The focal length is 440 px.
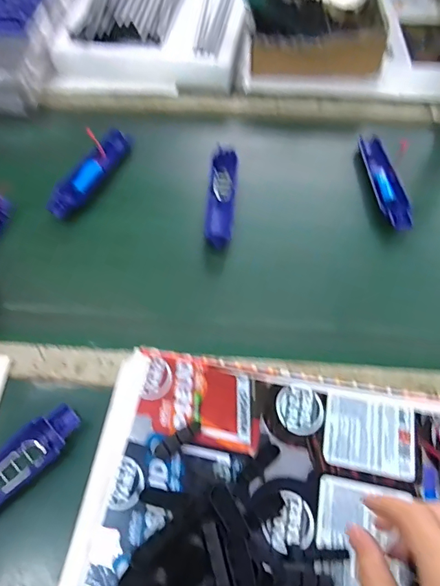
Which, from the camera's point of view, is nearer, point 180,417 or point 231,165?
point 180,417

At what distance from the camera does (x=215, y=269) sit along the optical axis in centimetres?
53.2

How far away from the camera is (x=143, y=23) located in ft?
2.35

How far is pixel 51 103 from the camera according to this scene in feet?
2.21

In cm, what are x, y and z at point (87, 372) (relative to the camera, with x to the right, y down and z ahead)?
(-13.3, 8.0, 43.7)

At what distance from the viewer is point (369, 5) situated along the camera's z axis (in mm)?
756

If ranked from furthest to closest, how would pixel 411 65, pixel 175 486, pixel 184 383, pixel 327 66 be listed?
1. pixel 411 65
2. pixel 327 66
3. pixel 184 383
4. pixel 175 486

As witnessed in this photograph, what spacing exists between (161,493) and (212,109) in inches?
22.40

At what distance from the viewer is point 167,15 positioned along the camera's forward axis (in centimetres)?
75.7

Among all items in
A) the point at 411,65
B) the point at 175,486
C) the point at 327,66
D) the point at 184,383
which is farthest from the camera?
the point at 411,65

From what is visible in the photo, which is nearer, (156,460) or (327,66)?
(156,460)

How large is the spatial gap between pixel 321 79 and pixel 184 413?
21.25 inches

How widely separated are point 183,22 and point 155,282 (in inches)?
19.28

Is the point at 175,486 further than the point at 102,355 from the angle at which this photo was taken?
No

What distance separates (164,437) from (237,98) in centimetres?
52.9

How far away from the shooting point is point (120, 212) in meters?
0.58

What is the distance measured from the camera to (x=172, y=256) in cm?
58.5

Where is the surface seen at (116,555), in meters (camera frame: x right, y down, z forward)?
(-0.083, 0.209, 0.345)

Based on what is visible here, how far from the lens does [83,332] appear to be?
1.746 feet

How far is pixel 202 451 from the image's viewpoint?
0.39 metres

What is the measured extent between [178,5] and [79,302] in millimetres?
584

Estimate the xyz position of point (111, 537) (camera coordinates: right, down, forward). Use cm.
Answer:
(-8.8, 19.9, 35.2)

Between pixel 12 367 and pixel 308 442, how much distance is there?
0.979 ft
